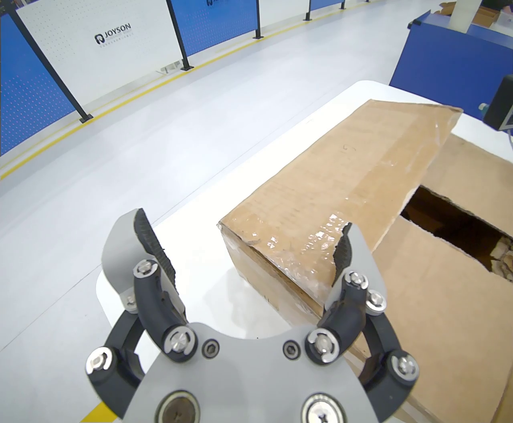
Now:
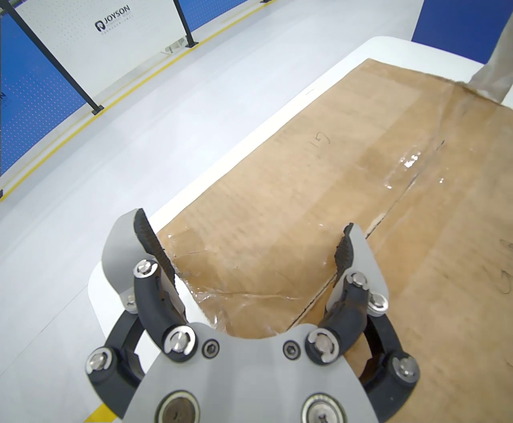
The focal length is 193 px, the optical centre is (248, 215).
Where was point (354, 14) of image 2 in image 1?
[336, 57]
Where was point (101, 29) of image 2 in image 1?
[101, 42]
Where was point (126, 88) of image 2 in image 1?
[118, 101]
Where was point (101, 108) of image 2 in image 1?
[90, 117]
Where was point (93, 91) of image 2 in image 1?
[84, 100]
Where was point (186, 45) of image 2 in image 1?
[182, 67]
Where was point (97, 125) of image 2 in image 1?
[84, 133]
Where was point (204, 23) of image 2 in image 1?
[200, 50]
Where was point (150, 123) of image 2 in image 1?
[142, 136]
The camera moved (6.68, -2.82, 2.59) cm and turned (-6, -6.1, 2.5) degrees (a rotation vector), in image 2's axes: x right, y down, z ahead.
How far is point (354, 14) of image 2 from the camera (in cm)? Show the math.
In image 1: (336, 57)
Lens distortion: too large to triangulate
Depth ≈ 198.4 cm
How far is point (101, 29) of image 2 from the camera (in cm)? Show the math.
In image 1: (101, 42)
Lens distortion: too large to triangulate
Depth ≈ 175.4 cm
